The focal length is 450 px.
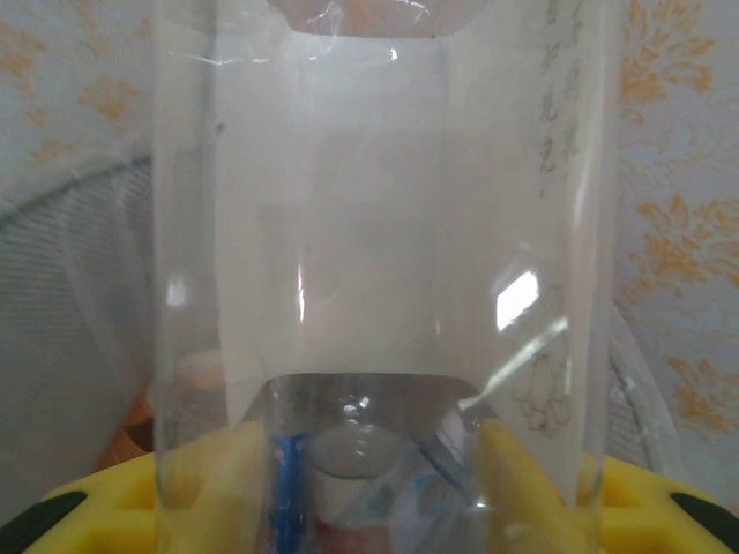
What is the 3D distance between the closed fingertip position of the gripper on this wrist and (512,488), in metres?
0.03

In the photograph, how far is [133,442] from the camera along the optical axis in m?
0.24

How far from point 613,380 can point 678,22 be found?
0.16 metres

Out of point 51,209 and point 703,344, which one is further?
point 703,344

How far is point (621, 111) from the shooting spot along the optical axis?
0.23 metres

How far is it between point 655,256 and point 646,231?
0.59 inches

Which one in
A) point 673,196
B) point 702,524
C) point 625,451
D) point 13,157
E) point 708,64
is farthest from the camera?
point 13,157

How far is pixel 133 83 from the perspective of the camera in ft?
1.63

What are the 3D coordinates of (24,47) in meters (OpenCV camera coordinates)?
(-0.325, -0.210, 0.417)

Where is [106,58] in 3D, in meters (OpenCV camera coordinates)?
(-0.278, -0.223, 0.464)

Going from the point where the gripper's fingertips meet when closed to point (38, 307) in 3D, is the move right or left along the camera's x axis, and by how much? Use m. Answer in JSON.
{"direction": "left", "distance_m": 0.137}

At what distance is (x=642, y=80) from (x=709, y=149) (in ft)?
0.15

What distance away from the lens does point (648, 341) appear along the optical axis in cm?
26.4

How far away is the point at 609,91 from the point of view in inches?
8.72

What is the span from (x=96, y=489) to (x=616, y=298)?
27.8cm

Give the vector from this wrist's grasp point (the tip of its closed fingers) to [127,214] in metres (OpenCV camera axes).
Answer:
(-0.110, -0.062, 0.107)

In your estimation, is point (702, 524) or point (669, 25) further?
point (669, 25)

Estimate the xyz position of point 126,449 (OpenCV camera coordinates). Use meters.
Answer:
(-0.135, 0.096, 0.244)

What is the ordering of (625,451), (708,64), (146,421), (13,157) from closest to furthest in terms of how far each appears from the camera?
(625,451)
(708,64)
(146,421)
(13,157)

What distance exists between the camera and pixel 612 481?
0.07 meters

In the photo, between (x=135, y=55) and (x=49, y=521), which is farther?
(x=135, y=55)

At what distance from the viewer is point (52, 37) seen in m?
0.42

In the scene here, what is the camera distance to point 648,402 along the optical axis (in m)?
0.17

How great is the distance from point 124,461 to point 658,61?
336mm

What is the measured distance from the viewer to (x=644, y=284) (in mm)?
253

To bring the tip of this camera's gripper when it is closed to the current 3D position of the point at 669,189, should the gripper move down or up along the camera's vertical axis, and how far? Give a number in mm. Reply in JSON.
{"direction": "up", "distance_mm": 77}

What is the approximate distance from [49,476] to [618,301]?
315mm
